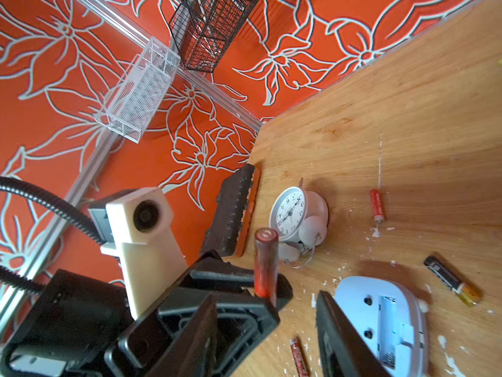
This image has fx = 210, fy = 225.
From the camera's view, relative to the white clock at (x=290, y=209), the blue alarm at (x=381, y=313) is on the right.
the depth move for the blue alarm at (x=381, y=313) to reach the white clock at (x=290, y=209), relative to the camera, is farther
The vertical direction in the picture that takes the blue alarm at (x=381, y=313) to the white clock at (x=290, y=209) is up.
